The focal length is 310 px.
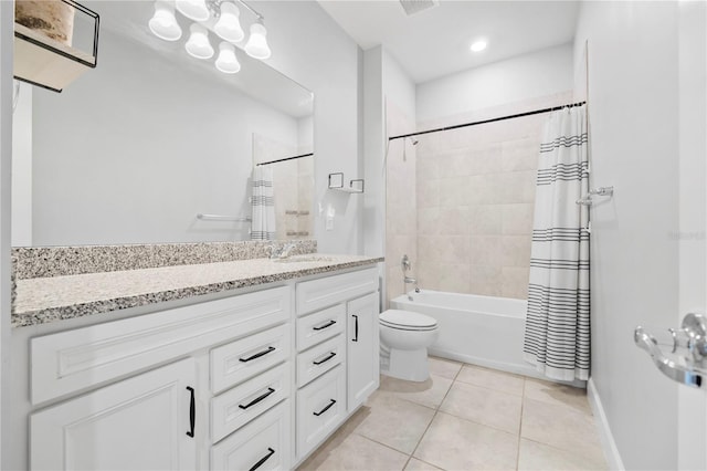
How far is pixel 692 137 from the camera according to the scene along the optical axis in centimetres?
54

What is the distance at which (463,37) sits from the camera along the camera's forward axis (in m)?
2.53

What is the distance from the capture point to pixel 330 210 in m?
2.32

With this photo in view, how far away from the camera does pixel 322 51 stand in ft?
7.38

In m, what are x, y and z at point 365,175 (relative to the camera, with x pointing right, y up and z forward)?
(0.10, 0.53, 2.70)

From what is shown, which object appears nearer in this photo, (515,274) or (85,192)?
(85,192)

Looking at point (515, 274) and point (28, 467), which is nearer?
point (28, 467)

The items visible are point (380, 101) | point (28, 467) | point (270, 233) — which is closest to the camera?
point (28, 467)

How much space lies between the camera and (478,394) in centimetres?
201

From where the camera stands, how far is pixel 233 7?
150 cm

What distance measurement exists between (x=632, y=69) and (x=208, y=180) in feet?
5.84

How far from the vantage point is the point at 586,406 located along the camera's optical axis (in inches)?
73.5

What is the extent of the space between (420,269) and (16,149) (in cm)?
296

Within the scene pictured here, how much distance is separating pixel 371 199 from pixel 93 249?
1931 mm

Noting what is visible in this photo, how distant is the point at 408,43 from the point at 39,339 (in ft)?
9.61

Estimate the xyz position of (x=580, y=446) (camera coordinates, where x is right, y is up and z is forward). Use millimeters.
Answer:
(1115, -1033, 1517)

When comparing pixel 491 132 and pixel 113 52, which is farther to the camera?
pixel 491 132

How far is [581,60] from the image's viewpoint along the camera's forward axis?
2.14m

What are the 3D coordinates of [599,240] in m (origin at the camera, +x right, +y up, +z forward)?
(1.30, -0.03, 1.64)

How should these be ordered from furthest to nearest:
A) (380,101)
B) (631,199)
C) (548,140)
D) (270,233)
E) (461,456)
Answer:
(380,101), (548,140), (270,233), (461,456), (631,199)

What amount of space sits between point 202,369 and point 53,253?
66 cm

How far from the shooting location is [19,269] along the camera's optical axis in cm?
95

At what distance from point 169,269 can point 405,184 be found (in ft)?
7.60
